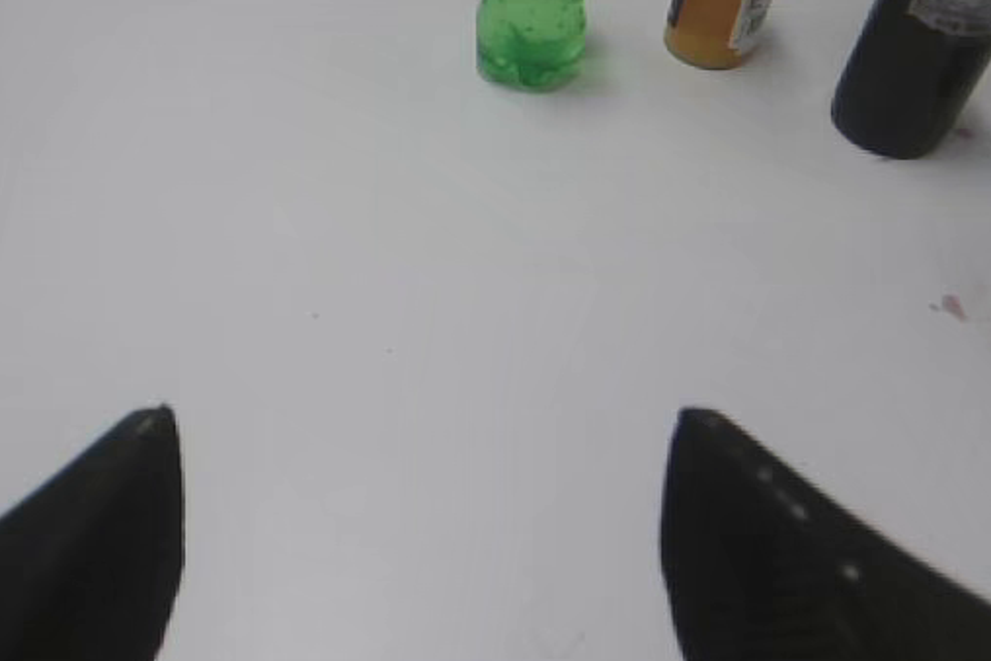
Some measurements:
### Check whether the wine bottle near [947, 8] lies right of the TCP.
Yes.

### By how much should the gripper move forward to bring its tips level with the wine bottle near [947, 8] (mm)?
335 mm.

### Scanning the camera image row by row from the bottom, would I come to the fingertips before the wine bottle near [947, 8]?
Yes.

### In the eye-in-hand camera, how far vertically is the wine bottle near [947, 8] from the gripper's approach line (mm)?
Up by 13 mm.

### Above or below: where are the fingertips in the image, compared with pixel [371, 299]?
Below.

